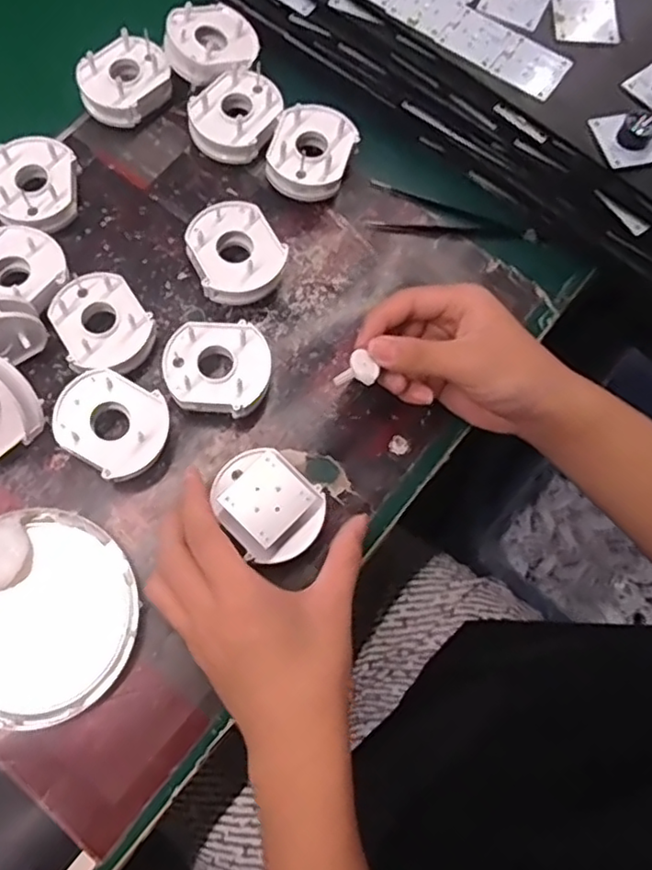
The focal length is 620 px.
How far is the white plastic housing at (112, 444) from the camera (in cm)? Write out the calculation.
Endpoints: (56, 401), (163, 449)
True span ≈ 7.8 cm
Span in the image = √((163 − 56)² + (449 − 401)²) = 117 px
Depth = focal length × true span ÷ span in the image = 620 × 7.8 ÷ 117 = 41.3 cm
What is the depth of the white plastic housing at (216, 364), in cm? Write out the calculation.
Endpoints: (161, 369), (272, 369)
True span ≈ 7.5 cm
Span in the image = 272 − 161 = 111 px
Depth = focal length × true span ÷ span in the image = 620 × 7.5 ÷ 111 = 41.9 cm
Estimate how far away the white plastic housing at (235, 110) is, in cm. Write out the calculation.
Endpoints: (186, 108), (283, 108)
True span ≈ 7.5 cm
Span in the image = 283 − 186 = 97 px
Depth = focal length × true span ÷ span in the image = 620 × 7.5 ÷ 97 = 47.9 cm
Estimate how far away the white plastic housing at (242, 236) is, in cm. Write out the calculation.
Endpoints: (236, 200), (236, 306)
True span ≈ 7.6 cm
Span in the image = 306 − 200 = 106 px
Depth = focal length × true span ÷ span in the image = 620 × 7.6 ÷ 106 = 44.5 cm
